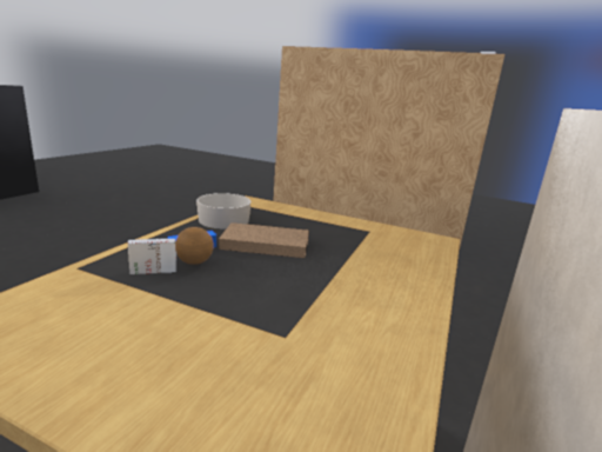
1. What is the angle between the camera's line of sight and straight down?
Approx. 71°.
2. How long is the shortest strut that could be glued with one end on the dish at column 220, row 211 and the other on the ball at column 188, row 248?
Approx. 147 mm.
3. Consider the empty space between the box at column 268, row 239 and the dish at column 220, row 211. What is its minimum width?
Approx. 24 mm.
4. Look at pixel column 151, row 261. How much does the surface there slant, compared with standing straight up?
Approx. 0°.
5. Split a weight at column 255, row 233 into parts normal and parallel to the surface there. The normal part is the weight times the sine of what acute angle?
Approx. 90°.
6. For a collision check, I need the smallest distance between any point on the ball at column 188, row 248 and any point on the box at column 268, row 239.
Approx. 41 mm.
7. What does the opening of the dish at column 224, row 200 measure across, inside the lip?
Approx. 120 mm.
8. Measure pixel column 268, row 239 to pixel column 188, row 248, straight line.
Approx. 171 mm.
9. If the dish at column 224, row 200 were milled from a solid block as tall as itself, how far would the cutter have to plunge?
Approx. 43 mm.
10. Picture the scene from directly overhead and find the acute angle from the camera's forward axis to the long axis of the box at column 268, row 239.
Approx. 87°.
